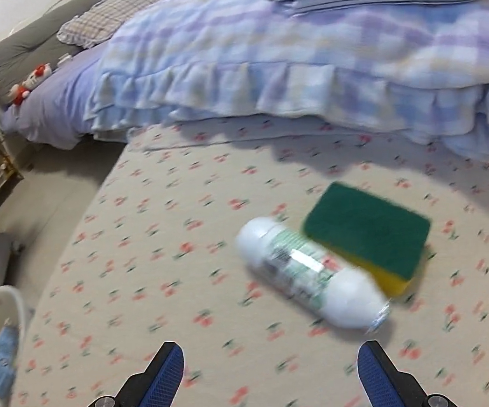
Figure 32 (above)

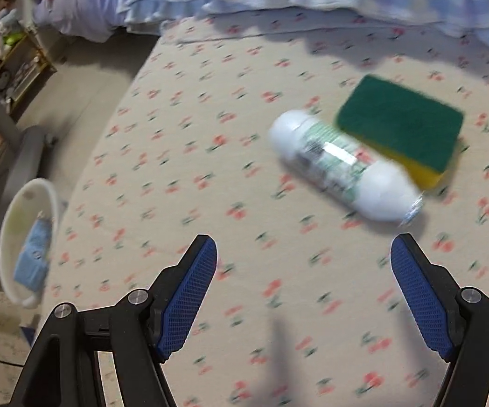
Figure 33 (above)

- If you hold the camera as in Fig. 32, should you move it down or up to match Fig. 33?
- Down.
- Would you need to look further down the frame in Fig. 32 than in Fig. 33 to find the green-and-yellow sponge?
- Yes.
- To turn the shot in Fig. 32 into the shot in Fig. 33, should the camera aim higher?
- No.
